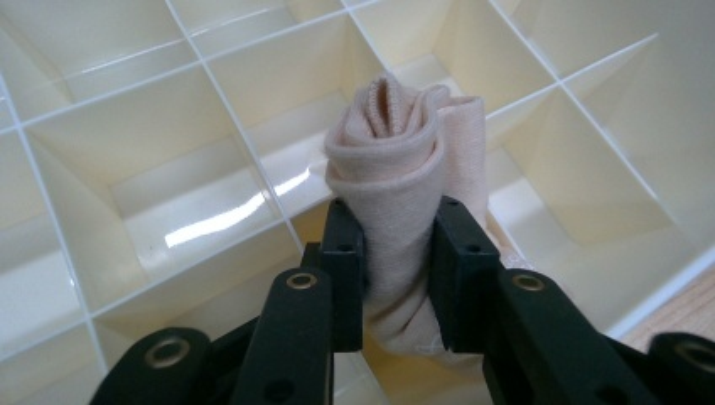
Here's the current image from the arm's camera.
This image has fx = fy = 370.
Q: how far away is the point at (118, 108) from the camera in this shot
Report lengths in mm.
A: about 121 millimeters
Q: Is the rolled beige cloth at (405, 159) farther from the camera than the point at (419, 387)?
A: no
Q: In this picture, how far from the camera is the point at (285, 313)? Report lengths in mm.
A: about 61 millimeters
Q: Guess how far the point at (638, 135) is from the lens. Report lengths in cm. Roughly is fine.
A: about 17 centimeters
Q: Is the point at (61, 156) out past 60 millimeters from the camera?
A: yes
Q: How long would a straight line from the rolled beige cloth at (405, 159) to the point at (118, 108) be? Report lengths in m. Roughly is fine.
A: about 0.10 meters
